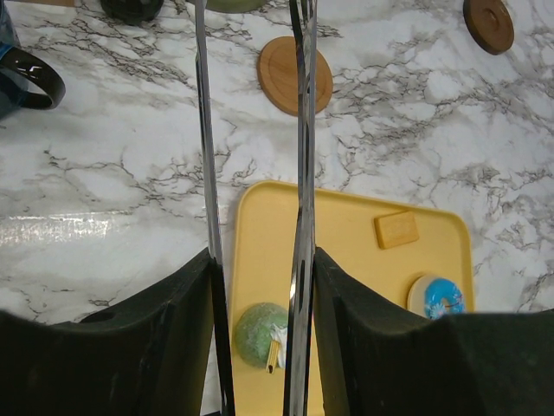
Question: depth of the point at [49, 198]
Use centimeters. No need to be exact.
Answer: 25 cm

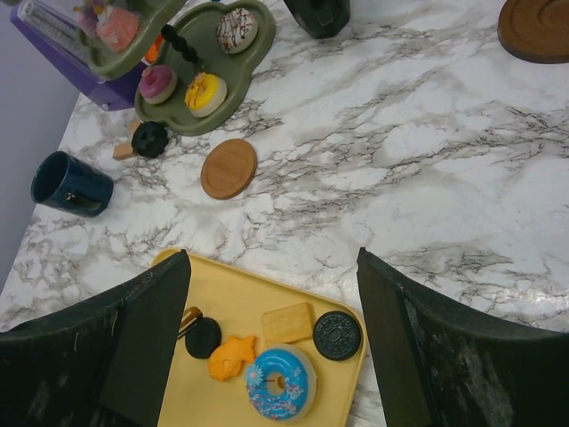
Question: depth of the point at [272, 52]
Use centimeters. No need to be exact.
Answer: 53 cm

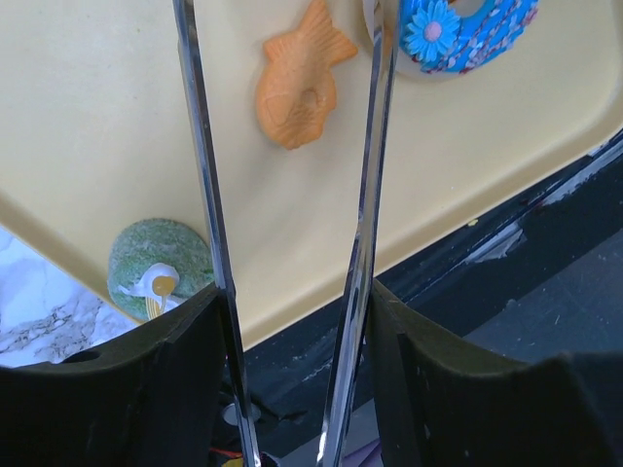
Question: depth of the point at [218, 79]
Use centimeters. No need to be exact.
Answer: 17 cm

